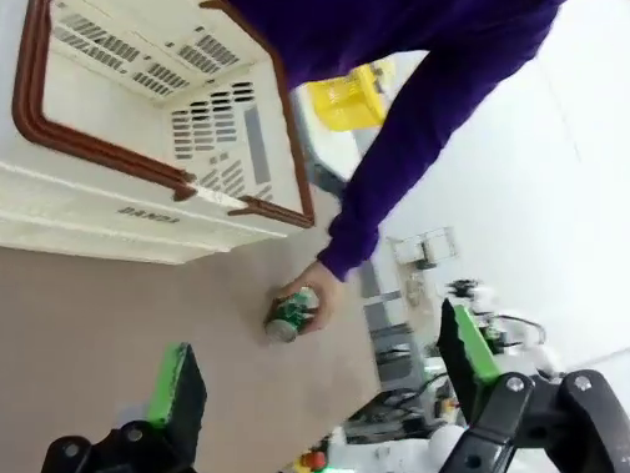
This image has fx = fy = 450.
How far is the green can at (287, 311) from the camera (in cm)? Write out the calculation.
Real size ≈ 5.9 cm
Edge pixels: (277, 304), (305, 325)
Size in pixels = √((305 - 277)² + (325 - 304)²) = 35 px
Depth = focal length · real size / size in pixels = 450 · 5.9 / 35 = 75.9 cm
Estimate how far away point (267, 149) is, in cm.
56.2
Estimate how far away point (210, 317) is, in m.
0.62
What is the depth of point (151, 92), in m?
0.62
